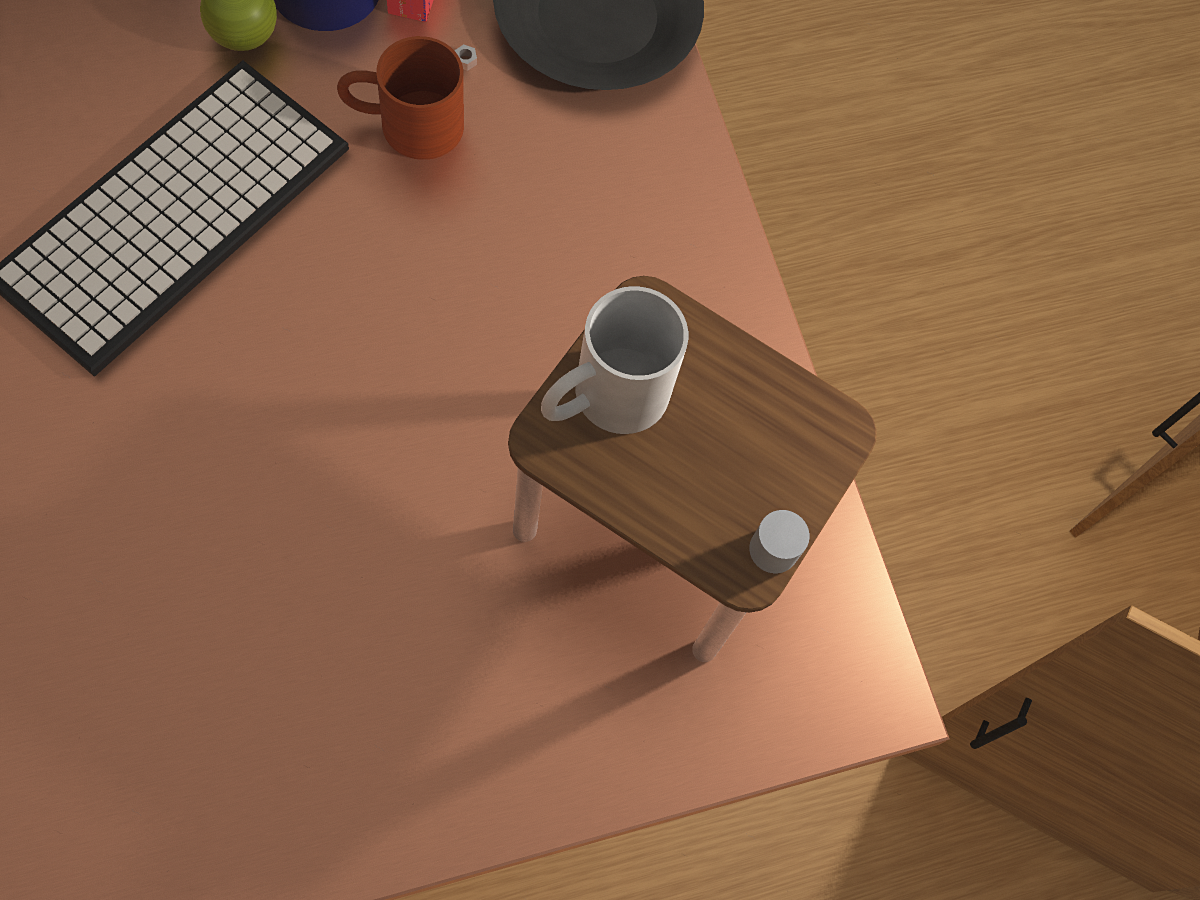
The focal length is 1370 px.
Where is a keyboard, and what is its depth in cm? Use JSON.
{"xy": [167, 216], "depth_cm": 117.8}
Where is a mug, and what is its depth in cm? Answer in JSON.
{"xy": [416, 83], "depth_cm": 124.7}
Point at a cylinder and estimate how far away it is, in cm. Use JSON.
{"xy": [779, 541], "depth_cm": 89.8}
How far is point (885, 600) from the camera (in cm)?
112.1
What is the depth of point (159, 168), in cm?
119.1
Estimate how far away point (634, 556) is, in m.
1.117
